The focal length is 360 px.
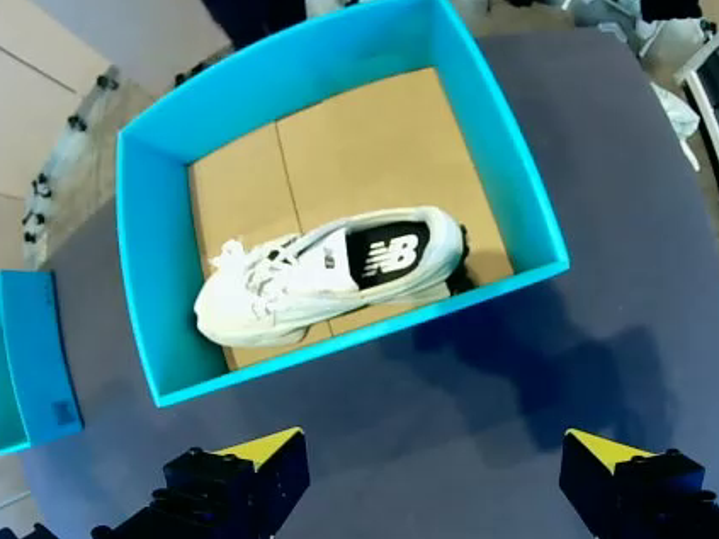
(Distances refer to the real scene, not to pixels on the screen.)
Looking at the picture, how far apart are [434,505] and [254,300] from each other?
0.310 m

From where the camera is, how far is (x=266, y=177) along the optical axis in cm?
42.7

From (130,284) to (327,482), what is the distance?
0.313 metres

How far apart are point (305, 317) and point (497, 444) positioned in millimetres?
254

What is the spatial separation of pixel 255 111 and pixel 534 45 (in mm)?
381

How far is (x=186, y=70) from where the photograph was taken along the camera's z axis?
135.6cm

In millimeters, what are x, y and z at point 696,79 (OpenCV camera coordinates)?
(1415, -950, 895)

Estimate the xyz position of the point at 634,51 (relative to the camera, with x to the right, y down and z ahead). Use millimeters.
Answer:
(1184, -1090, 1072)

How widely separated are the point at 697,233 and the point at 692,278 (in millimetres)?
65

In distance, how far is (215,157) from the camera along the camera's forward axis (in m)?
0.445

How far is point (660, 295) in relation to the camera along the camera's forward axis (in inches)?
12.69

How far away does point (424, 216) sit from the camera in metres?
0.278

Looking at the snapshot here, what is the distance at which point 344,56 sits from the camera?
0.352m

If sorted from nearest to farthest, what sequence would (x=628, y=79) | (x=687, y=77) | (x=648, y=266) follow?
(x=648, y=266)
(x=628, y=79)
(x=687, y=77)

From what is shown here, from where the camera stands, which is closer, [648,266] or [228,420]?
[648,266]

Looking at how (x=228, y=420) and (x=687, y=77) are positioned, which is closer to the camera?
(x=228, y=420)

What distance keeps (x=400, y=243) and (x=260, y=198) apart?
0.636ft

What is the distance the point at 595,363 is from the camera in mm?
333

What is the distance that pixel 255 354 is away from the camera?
0.405 meters

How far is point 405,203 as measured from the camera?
1.285 feet

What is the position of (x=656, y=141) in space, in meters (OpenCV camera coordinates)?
(0.388, -0.192, 0.341)

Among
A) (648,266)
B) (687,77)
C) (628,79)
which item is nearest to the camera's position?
(648,266)

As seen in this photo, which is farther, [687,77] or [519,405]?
[687,77]
